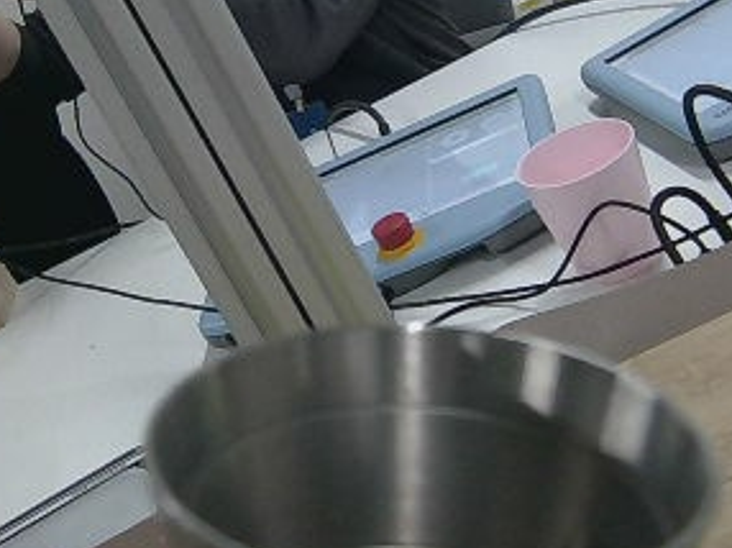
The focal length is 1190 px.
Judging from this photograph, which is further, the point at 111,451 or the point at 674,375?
the point at 111,451

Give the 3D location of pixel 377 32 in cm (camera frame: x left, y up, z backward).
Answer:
(-1.3, 25.7, -124.9)

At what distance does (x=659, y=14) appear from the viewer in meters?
1.066

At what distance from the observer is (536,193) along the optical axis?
0.725 meters

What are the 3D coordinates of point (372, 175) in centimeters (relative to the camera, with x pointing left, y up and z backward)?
(-0.5, 8.1, -97.9)

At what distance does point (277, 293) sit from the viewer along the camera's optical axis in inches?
19.57

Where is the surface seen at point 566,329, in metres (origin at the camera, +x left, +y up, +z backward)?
(-0.088, -0.024, -0.533)

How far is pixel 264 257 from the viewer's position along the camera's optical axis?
48.9 centimetres

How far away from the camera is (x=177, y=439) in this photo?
10.66 inches

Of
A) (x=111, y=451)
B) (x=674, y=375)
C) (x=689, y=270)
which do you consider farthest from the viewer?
(x=111, y=451)

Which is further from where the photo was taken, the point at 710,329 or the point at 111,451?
the point at 111,451

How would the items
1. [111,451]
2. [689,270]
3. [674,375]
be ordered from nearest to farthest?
1. [674,375]
2. [689,270]
3. [111,451]

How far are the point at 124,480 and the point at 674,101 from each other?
0.457m

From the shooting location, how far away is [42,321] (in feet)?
3.739

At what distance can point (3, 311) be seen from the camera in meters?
1.182

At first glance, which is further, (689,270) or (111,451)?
(111,451)

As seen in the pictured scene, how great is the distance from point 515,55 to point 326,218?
700 mm

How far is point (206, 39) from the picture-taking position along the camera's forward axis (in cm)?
44.8

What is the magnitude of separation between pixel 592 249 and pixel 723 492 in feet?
1.129

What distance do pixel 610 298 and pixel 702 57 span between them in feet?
1.354

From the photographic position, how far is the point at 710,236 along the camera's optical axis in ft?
2.274

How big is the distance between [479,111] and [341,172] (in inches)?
5.04

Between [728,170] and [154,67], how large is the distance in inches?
18.69
